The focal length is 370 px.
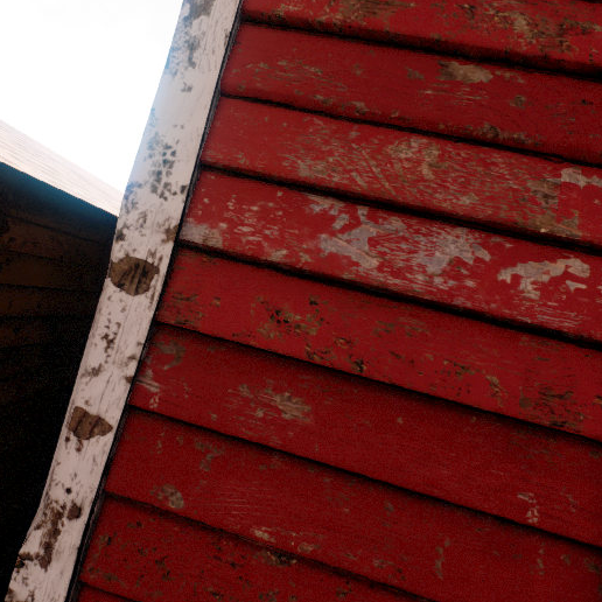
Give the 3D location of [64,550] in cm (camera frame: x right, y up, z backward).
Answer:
(-56, -59, -91)

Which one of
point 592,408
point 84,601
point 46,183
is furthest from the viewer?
point 46,183

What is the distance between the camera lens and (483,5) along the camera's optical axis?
0.92 meters

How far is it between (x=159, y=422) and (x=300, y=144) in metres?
0.79

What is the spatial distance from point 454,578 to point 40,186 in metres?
2.52

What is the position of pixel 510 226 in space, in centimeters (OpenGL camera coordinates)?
(49, 18, -89)

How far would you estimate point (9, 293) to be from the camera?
2359 mm

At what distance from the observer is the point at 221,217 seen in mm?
938

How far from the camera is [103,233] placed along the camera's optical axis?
308cm

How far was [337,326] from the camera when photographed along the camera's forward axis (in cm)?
92

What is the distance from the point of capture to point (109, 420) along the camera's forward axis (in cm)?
91

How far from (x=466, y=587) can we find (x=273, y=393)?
587mm

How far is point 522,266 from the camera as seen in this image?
2.95 feet

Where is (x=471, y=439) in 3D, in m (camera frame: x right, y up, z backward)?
(0.39, -0.31, -0.90)

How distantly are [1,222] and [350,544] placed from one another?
98.7 inches

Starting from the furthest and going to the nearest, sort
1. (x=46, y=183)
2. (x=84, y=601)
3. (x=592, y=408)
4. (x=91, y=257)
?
(x=91, y=257) > (x=46, y=183) > (x=84, y=601) > (x=592, y=408)

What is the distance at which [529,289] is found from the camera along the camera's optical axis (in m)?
0.89

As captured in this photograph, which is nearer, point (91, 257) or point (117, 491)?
point (117, 491)

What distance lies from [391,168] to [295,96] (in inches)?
12.2

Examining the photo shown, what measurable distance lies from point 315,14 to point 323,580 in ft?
4.57

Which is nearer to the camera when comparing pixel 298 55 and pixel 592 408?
pixel 592 408

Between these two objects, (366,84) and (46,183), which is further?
(46,183)

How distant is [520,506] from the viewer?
878mm
